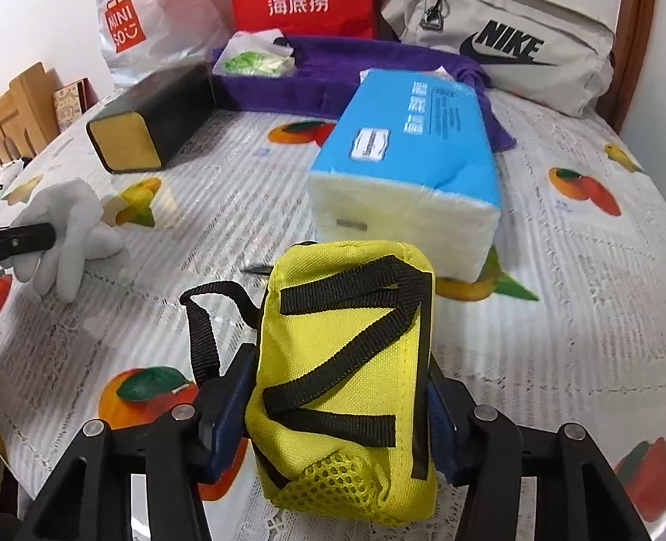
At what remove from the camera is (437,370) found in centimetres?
9.7

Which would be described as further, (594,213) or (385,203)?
(594,213)

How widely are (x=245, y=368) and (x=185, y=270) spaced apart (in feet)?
0.321

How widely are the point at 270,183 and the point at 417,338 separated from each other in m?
0.162

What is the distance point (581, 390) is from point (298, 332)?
14.5cm

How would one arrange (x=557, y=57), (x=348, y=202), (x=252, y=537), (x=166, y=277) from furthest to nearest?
(x=557, y=57), (x=166, y=277), (x=348, y=202), (x=252, y=537)

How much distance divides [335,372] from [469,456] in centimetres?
5.3

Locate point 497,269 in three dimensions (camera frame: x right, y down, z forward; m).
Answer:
(0.094, 0.000, 0.166)

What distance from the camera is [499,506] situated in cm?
4.3

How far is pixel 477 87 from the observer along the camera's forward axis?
0.271m

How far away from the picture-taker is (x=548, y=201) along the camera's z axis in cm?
20.3

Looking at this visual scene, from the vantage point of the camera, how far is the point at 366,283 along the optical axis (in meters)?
0.117

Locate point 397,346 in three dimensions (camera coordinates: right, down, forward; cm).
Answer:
(2.2, 2.5, 10.3)

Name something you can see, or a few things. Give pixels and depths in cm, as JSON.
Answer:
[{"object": "grey Nike bag", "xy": [504, 26], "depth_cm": 28.1}, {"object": "blue tissue pack", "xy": [411, 160], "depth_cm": 13.2}, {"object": "white cloth", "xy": [69, 233], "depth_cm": 15.5}]

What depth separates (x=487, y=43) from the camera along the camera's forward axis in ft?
1.001

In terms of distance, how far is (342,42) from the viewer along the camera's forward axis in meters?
0.380

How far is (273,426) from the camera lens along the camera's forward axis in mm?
94

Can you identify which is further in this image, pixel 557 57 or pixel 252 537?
pixel 557 57
